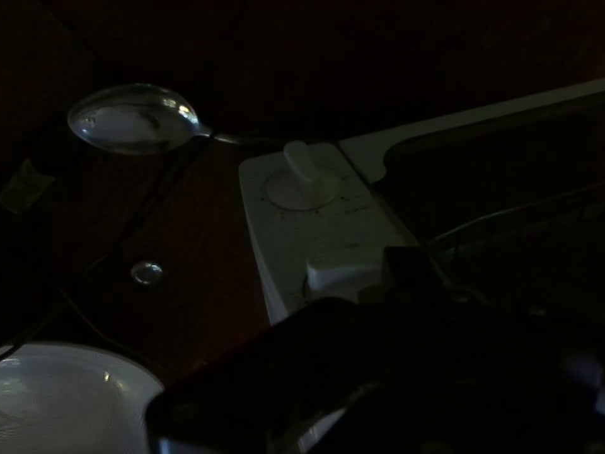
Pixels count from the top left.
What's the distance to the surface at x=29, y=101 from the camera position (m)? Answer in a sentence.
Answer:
The distance between the lens and the surface at x=29, y=101 is 0.240 m.
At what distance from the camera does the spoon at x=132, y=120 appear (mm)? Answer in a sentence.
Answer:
Measured from the camera, the spoon at x=132, y=120 is 239 mm away.
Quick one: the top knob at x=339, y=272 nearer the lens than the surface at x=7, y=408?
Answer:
Yes.
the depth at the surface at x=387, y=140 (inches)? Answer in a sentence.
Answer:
The depth of the surface at x=387, y=140 is 10.9 in.
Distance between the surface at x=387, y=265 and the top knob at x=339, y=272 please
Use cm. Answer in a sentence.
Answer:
The distance separating the surface at x=387, y=265 and the top knob at x=339, y=272 is roughly 3.5 cm.
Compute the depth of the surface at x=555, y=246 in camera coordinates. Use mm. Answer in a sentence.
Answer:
The z-distance from the camera to the surface at x=555, y=246 is 201 mm.
